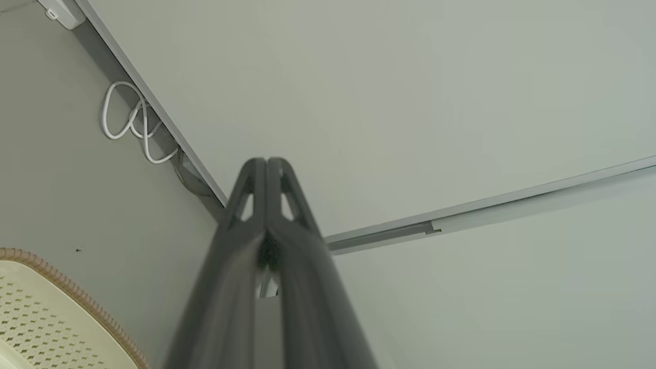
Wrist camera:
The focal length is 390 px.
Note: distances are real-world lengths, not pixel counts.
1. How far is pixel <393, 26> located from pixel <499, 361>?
1.064 m
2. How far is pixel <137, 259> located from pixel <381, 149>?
0.509 m
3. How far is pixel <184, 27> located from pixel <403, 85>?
0.402 m
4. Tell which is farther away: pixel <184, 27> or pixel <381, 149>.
pixel <381, 149>
